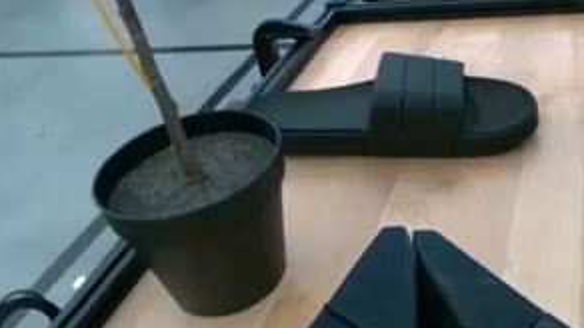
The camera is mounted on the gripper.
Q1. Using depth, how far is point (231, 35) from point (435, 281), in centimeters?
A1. 319.5 centimeters

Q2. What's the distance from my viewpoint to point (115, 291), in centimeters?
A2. 46.5 centimeters

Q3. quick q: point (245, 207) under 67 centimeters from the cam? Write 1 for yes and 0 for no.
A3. 1

